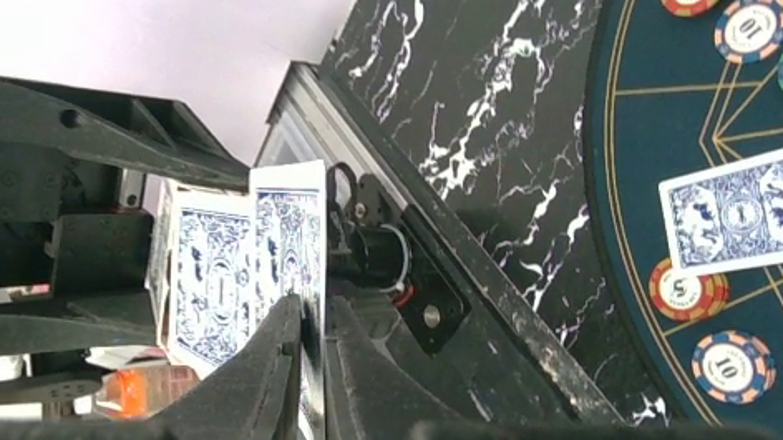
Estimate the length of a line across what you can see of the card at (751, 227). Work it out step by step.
Real size ≈ 6.3 cm
Edge pixels: (738, 161), (759, 265)
Size in the image = √((759 - 738)² + (265 - 161)²) = 106 px
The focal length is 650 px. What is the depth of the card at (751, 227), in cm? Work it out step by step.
Depth = focal length × real size / size in the image = 650 × 6.3 / 106 = 38.6 cm
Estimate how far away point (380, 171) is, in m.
0.687
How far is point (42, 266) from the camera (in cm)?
30.5
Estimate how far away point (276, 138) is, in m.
0.869
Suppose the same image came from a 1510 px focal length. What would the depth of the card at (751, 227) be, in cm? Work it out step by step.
Depth = focal length × real size / size in the image = 1510 × 6.3 / 106 = 89.7 cm
